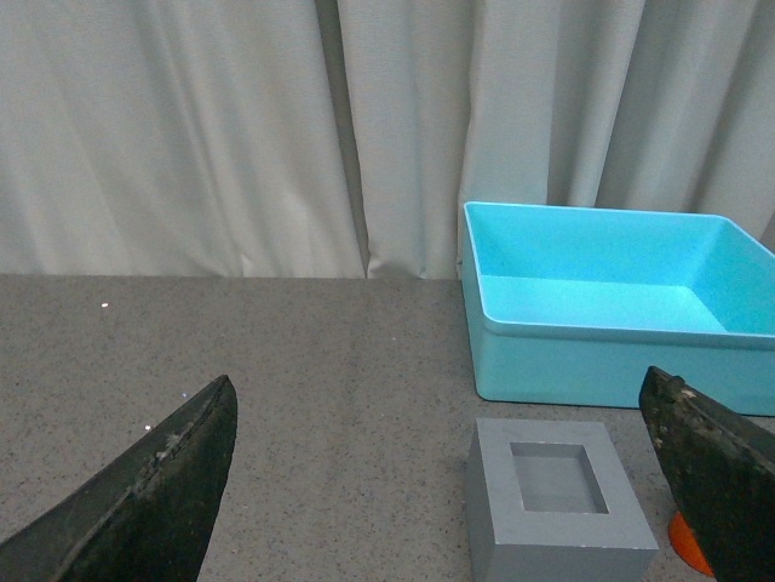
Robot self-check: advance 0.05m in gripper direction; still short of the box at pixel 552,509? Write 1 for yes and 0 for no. 1
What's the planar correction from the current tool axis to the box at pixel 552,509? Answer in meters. 0.093 to the right, then 0.195 down
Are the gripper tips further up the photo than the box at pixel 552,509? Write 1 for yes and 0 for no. 1
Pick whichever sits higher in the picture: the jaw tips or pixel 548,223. pixel 548,223
